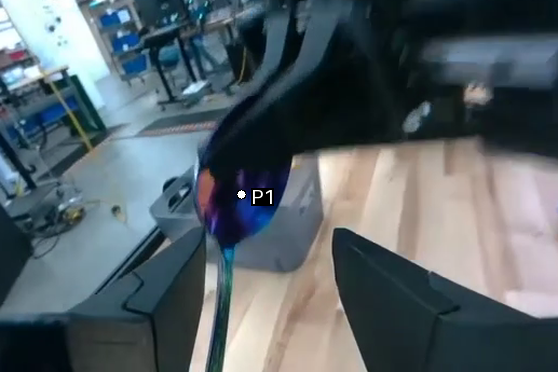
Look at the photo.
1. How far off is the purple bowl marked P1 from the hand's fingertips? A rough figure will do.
roughly 4 cm
